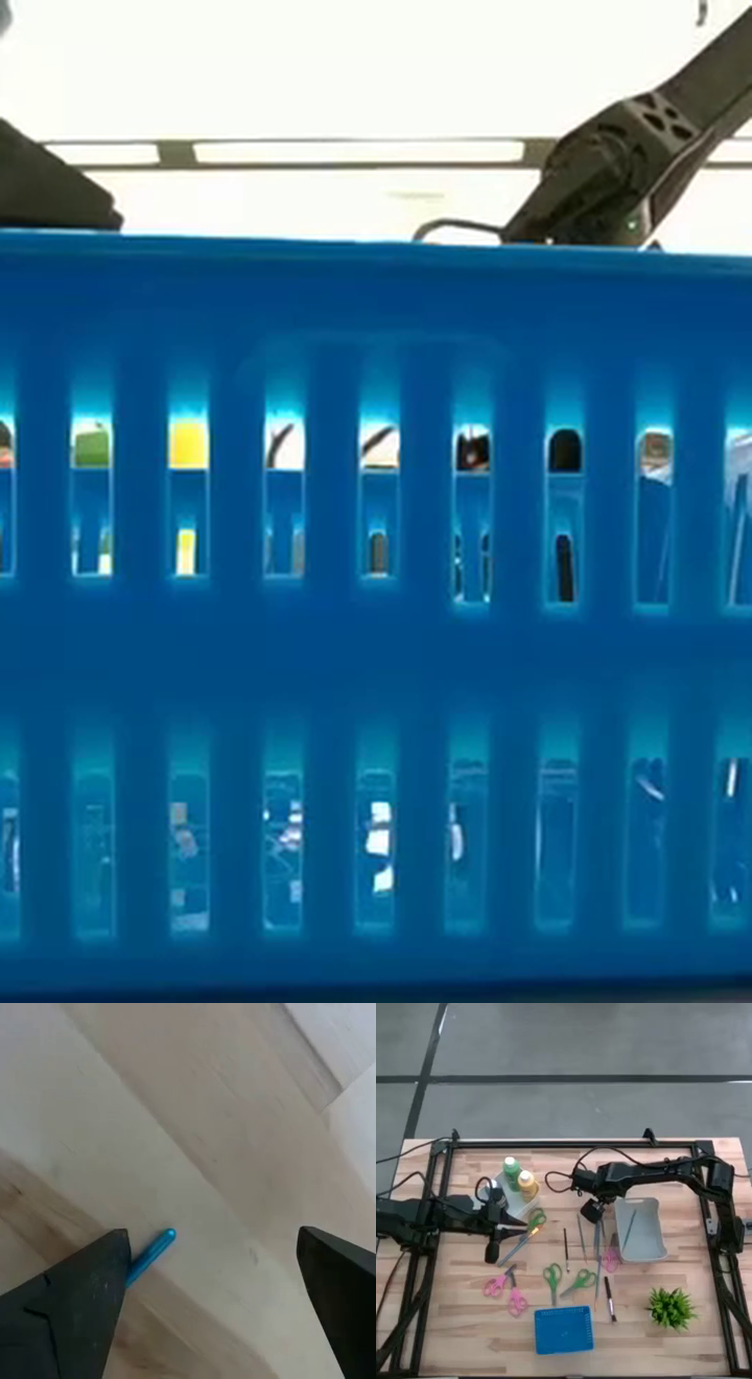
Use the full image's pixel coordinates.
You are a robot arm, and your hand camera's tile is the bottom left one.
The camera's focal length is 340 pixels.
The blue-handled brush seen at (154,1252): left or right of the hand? Left, no doubt.
